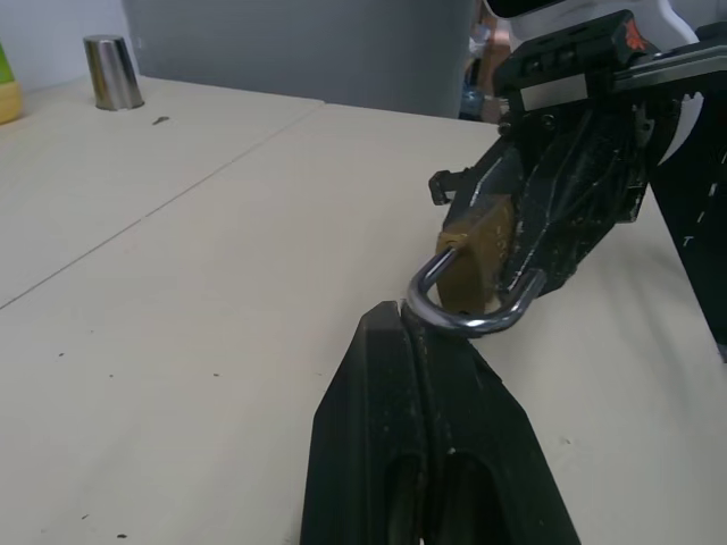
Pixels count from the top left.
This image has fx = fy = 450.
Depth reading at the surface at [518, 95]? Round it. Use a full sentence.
The camera is separated from the surface at [518, 95] by 0.13 metres.

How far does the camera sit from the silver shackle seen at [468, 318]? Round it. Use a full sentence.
Measured from the camera, the silver shackle seen at [468, 318] is 0.08 metres away.

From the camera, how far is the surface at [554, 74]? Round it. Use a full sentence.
The picture puts the surface at [554, 74] at a depth of 0.13 metres.

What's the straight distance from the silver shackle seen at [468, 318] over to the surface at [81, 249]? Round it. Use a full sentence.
The straight-line distance between the silver shackle seen at [468, 318] and the surface at [81, 249] is 0.29 metres.

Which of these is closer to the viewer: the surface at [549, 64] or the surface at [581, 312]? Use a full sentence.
Comparing the surface at [549, 64] with the surface at [581, 312], the nearer to the camera is the surface at [549, 64].

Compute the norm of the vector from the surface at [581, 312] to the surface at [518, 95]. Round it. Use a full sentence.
The straight-line distance between the surface at [581, 312] and the surface at [518, 95] is 0.16 metres.

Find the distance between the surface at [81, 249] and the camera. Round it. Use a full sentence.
Seen from the camera, the surface at [81, 249] lies at a depth of 0.29 metres.

